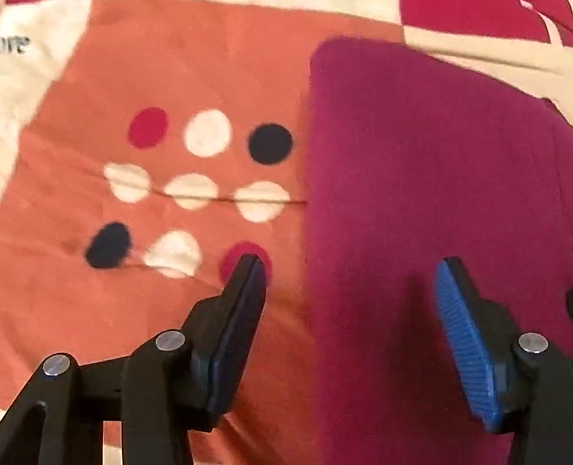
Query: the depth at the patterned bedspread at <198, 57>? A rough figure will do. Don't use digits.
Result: two hundred seventy-three millimetres
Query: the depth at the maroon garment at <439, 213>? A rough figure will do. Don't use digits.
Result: one hundred sixty millimetres
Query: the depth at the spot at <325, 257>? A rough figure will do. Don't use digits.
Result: one hundred sixty-two millimetres
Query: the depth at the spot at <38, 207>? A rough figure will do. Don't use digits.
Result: two hundred nineteen millimetres
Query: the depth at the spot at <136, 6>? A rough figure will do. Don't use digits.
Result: two hundred seventy-three millimetres
